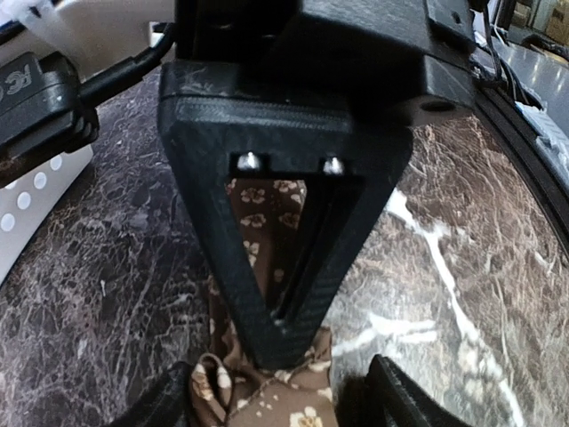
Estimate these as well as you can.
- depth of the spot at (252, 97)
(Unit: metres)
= 0.062
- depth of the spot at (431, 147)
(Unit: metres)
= 0.185
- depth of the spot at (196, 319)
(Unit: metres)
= 0.112
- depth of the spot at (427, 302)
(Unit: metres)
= 0.115
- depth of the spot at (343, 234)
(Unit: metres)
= 0.082
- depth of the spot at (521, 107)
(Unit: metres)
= 0.241
